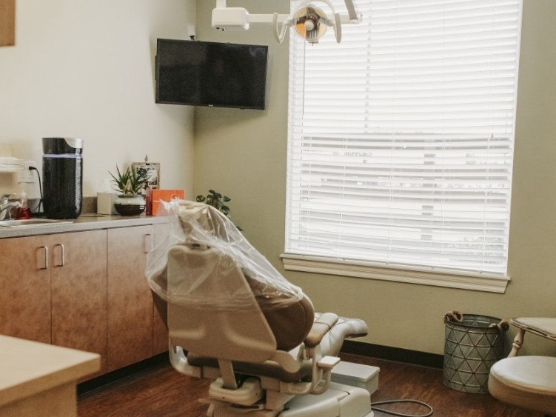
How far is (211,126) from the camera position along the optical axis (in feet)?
15.7

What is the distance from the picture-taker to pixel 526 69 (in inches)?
144

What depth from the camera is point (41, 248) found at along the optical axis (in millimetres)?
3051

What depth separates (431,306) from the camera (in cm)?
400

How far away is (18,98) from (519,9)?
304cm

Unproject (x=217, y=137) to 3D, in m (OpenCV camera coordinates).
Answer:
(-0.48, -0.56, 4.77)

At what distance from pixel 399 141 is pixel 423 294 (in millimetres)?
1057

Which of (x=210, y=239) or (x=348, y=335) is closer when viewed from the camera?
(x=210, y=239)

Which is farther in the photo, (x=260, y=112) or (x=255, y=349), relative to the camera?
(x=260, y=112)

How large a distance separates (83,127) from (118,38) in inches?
27.3

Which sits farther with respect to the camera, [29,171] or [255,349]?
[29,171]

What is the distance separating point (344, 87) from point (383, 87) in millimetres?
291

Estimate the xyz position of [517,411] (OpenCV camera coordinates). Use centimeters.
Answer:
(134, 113, 330)

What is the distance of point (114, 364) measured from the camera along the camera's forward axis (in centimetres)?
349

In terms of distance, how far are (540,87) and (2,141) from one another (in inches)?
124

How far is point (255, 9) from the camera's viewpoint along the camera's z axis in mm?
4573

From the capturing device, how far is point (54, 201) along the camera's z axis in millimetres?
3495

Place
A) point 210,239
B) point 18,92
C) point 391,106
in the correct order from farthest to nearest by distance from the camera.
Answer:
point 391,106, point 18,92, point 210,239

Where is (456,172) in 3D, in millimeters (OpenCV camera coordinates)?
(1172, -232, 3903)

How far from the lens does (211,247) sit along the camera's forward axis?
2263 millimetres

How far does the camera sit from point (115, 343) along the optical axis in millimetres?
3496

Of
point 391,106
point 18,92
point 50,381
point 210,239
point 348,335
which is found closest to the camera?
point 50,381

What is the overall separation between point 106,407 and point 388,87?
2.69 metres
